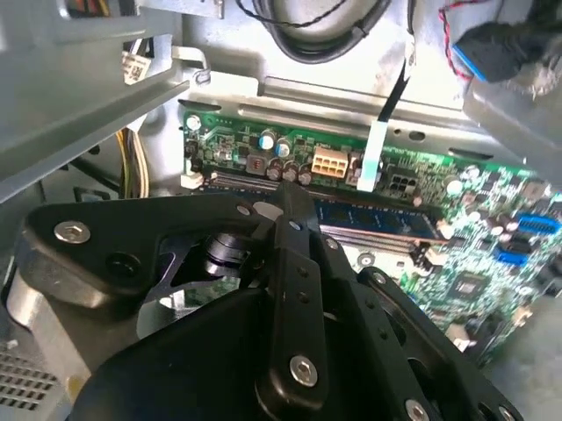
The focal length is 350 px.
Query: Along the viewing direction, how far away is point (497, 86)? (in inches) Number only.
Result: 6.0
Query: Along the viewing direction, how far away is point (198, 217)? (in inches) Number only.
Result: 3.9
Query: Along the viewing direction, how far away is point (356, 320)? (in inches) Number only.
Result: 3.2
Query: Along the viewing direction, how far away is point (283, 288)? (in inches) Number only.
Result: 3.2
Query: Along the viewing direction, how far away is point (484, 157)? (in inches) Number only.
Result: 7.6
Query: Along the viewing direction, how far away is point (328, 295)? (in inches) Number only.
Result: 3.9
